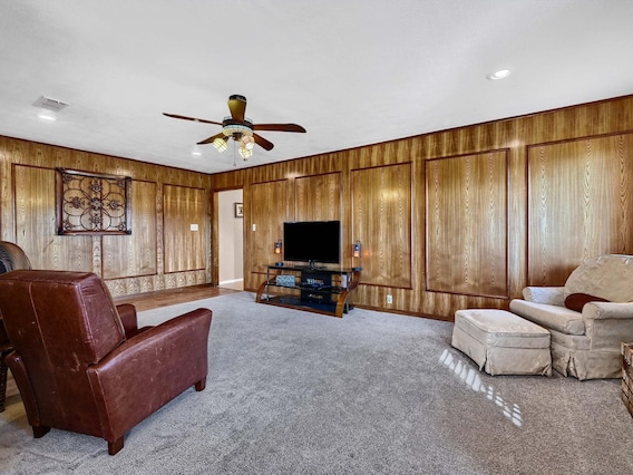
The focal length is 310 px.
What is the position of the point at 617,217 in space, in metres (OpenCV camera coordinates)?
(3.19, -0.21, 3.22)

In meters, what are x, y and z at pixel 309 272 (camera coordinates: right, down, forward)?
(-0.12, 0.59, 5.14)

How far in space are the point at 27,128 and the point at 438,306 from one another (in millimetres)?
6061

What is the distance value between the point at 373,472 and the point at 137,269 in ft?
18.7

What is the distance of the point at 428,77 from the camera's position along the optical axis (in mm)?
2750

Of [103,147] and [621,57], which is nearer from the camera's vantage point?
[621,57]

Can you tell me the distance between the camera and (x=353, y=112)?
354 centimetres

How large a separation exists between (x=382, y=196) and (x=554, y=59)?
2.59m

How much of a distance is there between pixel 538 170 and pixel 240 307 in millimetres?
4554

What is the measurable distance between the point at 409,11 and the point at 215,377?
3.01 metres

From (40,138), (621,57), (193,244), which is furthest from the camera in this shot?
(193,244)

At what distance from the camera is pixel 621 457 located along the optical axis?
5.32 feet

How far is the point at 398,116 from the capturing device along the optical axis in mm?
3693

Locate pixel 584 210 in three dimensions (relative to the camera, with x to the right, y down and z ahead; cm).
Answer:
(297, -30, 338)

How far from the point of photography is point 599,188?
3304 mm

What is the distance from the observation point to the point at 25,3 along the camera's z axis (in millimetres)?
1841

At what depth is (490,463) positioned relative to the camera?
5.21 ft

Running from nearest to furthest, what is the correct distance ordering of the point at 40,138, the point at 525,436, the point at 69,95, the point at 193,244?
1. the point at 525,436
2. the point at 69,95
3. the point at 40,138
4. the point at 193,244

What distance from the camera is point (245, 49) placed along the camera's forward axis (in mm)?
2307

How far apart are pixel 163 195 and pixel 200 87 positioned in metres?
3.93

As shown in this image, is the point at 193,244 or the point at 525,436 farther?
the point at 193,244

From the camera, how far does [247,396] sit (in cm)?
226
